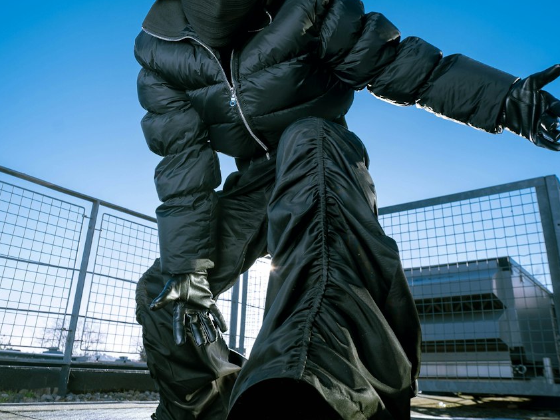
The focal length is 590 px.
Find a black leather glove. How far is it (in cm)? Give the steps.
Position in the image: (537, 110)
Endpoints: (533, 74), (541, 146)
Size in pixels = sqrt((541 - 533)^2 + (146 - 74)^2) = 72 px
Physical size: about 12.8 cm
Depth = focal length * physical size / size in pixels = 590 * 12.8 / 72 = 104.9 cm
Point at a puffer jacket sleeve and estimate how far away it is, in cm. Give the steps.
Position in the image: (180, 176)
Endpoints: (160, 76), (196, 269)
Size in pixels = sqrt((196 - 160)^2 + (269 - 76)^2) = 196 px
Physical size: about 42.6 cm
Depth = focal length * physical size / size in pixels = 590 * 42.6 / 196 = 128.2 cm
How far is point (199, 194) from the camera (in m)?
1.249
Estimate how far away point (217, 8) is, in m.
1.161
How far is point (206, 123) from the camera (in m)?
1.299
